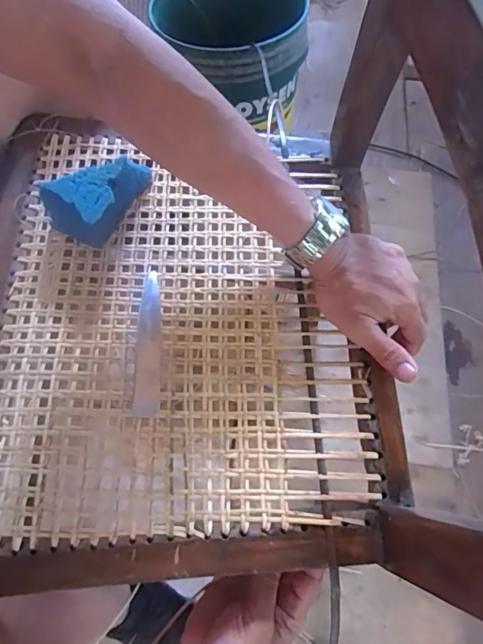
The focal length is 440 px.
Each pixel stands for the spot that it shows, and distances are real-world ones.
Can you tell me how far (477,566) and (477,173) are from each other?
0.219 m

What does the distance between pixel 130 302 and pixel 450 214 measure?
82.1 centimetres

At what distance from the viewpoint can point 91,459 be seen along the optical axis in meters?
0.369

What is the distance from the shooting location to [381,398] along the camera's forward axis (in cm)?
39.0

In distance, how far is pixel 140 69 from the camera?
310mm

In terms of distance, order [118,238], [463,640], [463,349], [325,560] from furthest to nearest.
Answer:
[463,349] > [463,640] > [118,238] > [325,560]

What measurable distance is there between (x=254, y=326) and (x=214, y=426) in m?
0.098

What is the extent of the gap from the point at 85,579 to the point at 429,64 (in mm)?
447

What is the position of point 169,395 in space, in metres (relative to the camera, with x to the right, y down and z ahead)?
(-0.064, 0.065, 0.389)

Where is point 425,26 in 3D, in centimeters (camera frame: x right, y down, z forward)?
(12.5, -20.1, 30.0)

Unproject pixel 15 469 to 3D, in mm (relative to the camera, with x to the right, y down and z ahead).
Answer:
(-188, 122, 365)

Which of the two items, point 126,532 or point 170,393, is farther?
point 170,393

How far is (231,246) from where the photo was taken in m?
0.446

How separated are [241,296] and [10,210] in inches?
10.24

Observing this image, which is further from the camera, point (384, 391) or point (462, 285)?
point (462, 285)

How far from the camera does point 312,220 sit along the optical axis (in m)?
0.373

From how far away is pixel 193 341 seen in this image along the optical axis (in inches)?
16.10

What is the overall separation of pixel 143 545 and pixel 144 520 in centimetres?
1.8

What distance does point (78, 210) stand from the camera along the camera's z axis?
1.332 feet

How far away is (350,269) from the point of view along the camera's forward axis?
387 mm

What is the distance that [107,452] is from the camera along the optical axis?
1.218 ft

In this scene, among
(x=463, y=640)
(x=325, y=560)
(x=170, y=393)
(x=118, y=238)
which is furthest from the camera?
(x=463, y=640)

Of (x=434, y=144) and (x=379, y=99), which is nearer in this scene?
(x=379, y=99)
